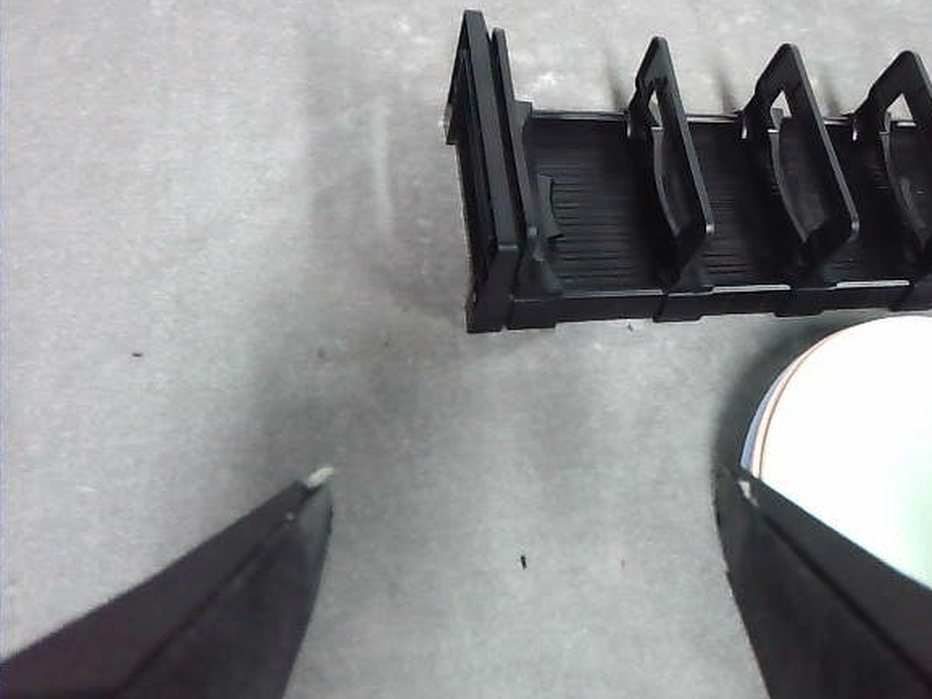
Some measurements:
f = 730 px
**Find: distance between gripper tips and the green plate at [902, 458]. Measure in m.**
0.299 m.

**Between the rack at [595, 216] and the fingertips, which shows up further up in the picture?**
The rack at [595, 216].

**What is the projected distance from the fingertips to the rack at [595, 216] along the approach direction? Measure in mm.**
264 mm.

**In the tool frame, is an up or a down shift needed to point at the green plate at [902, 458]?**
Down.

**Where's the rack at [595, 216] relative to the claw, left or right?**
Right.

